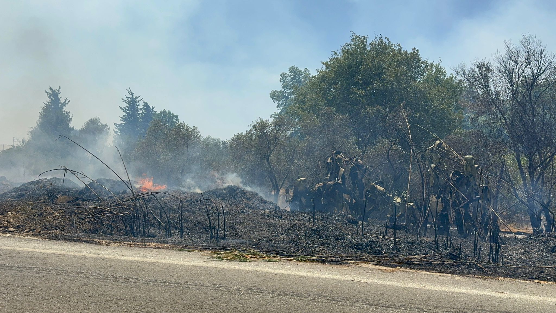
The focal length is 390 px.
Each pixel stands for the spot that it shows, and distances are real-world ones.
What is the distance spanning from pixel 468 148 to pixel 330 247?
1458 cm

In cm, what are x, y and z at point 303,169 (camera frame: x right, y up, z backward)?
(209, -107, -3284)

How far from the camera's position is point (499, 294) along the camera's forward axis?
23.1ft

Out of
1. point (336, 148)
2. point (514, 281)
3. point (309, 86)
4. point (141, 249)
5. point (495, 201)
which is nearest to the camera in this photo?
point (514, 281)

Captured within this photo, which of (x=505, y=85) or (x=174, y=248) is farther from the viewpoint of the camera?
(x=505, y=85)

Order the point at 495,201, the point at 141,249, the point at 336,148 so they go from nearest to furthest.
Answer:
the point at 141,249 → the point at 495,201 → the point at 336,148

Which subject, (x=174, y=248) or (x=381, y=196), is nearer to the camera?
(x=174, y=248)

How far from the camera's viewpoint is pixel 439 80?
128 feet

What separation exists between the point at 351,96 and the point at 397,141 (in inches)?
223

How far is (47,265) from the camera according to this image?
25.5ft

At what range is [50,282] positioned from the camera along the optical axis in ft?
22.3

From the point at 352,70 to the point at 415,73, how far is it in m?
5.90

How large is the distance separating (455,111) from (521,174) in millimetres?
21426

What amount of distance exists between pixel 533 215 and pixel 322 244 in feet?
44.1

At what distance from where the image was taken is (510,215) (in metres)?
21.7

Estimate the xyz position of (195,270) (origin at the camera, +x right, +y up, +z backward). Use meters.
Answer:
(-1.65, -2.28, -7.87)

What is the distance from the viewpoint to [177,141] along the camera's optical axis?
45.7 m

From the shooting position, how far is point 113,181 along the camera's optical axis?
28.8m

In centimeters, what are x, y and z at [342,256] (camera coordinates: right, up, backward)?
(163, -252, -1001)

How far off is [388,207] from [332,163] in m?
3.77

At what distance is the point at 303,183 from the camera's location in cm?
2242

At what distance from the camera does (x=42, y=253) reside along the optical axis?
29.0 ft

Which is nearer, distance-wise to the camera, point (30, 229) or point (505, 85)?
point (30, 229)
